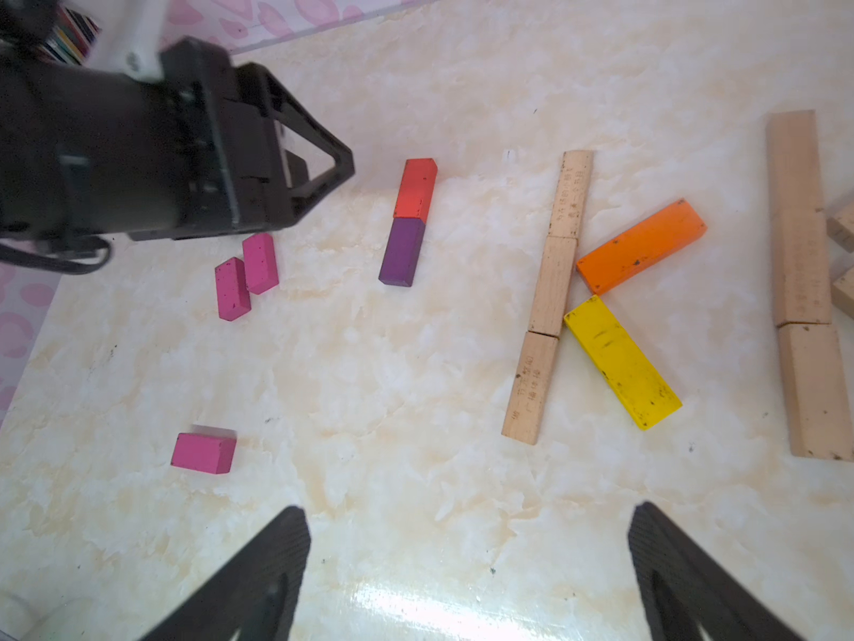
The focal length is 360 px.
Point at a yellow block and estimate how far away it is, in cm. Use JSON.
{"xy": [649, 399], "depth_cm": 24.1}
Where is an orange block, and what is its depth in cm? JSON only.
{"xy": [674, 228], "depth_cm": 26.5}
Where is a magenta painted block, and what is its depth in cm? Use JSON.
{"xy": [232, 292], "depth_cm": 38.2}
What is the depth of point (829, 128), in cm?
26.5
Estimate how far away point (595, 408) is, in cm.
26.3
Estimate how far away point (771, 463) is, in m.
0.225
